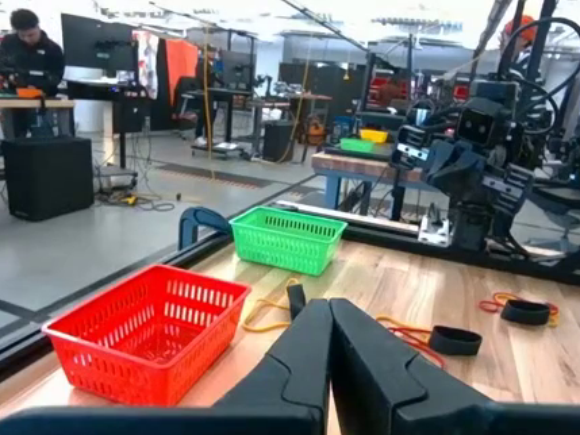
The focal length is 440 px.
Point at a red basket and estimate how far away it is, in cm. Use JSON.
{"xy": [143, 337], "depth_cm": 42.9}
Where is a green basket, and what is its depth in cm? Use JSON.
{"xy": [284, 239], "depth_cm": 60.5}
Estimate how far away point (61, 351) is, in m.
0.32
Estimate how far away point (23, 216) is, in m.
3.32
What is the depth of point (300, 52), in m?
4.53
